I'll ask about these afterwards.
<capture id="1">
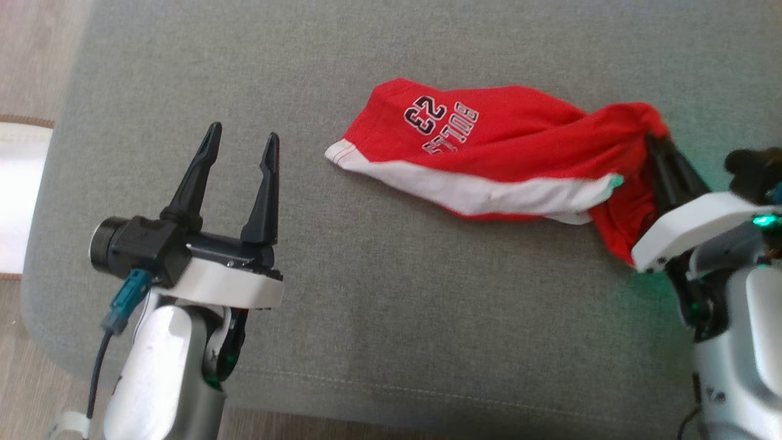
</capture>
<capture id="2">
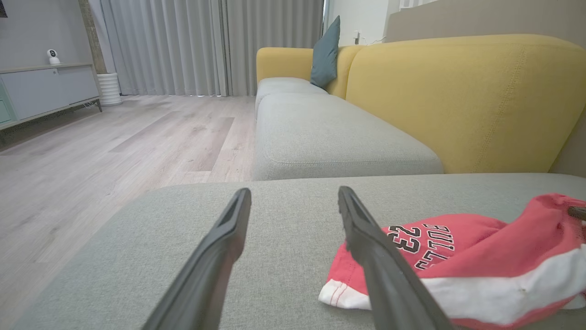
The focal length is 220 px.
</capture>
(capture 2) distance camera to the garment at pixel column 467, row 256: 193 mm.
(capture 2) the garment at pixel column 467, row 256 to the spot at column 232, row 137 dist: 1734 mm.
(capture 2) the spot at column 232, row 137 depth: 1765 mm.
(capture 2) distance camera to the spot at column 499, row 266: 186 mm.
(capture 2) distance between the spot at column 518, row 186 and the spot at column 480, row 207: 175 mm.
